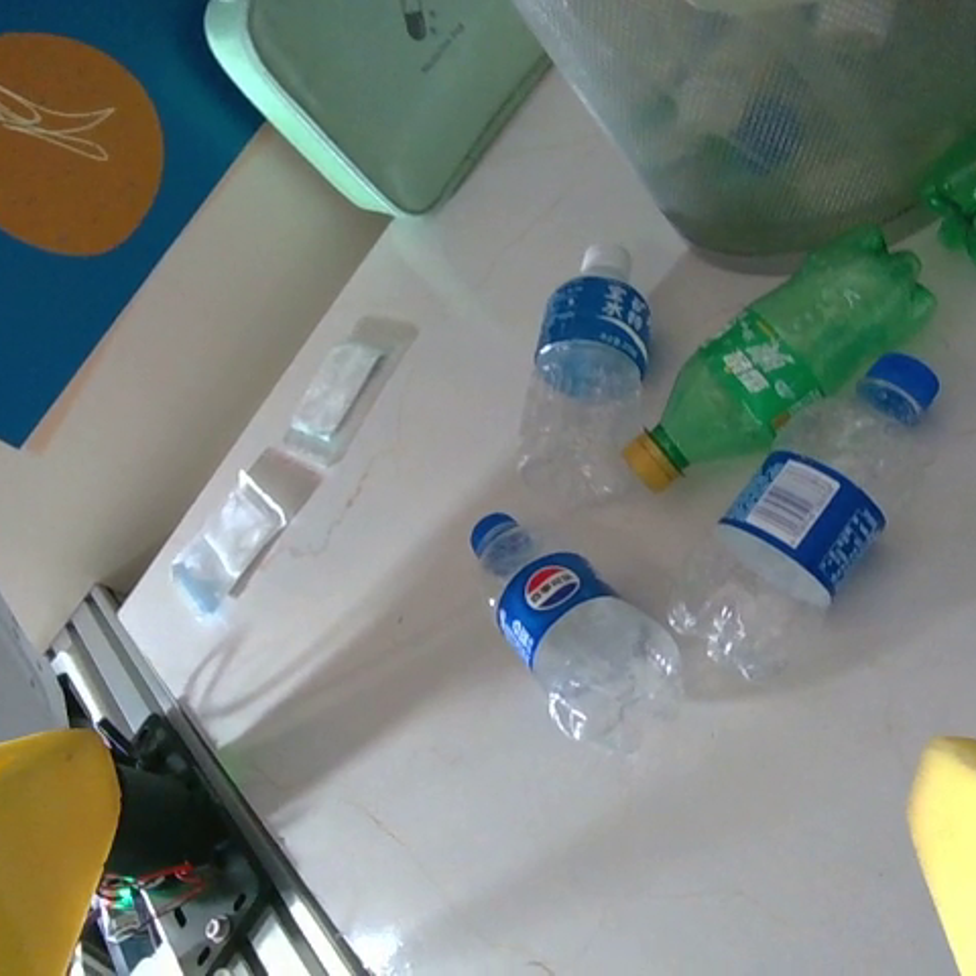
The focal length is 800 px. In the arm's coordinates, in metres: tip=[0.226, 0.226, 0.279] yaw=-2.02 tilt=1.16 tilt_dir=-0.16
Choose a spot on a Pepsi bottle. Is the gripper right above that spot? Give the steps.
Pepsi bottle: at (578, 621)
Spot straight below the gripper: (921, 950)
Gap right in the picture ≈ -0.098 m
Gap up in the picture ≈ 0.128 m
Picture right, in the arm's axes = (cos(yaw), sin(yaw)) = (cos(-2.02), sin(-2.02)) = (-0.434, -0.901)
Picture up, in the arm's axes = (-sin(yaw), cos(yaw)) = (0.901, -0.434)
Move = gap right × picture right + gap up × picture up = -0.098 × (-0.434, -0.901) + 0.128 × (0.901, -0.434) = (0.158, 0.033) m
Target = tip + move = (0.226, 0.226) + (0.158, 0.033) = (0.384, 0.259) m
Distance to move = √(0.158² + 0.033²) = 0.161 m
Lined up (within 0.02 m)? 0.161 ≥ 0.02, so no
